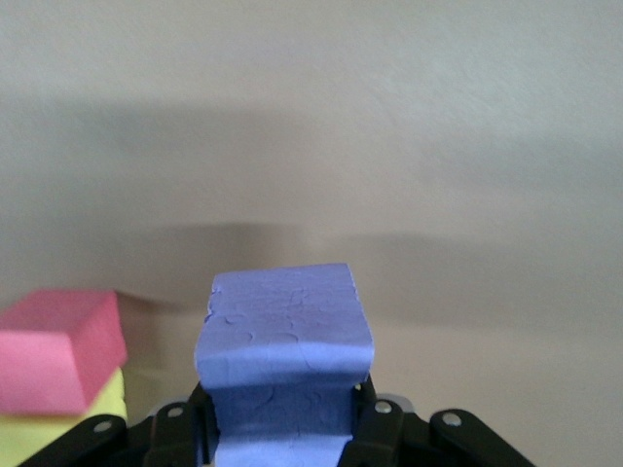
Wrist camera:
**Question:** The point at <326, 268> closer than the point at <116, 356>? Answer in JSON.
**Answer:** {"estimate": true}

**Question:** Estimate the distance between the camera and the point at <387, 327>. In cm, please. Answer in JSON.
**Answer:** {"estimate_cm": 29}

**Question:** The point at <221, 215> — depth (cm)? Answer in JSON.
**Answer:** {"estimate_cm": 26}

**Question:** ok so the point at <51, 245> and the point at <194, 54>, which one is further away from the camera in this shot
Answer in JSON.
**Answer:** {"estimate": "point at <51, 245>"}

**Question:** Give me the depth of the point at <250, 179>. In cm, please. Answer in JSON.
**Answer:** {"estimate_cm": 25}

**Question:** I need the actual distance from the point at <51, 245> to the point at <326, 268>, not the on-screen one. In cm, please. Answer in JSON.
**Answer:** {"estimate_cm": 21}

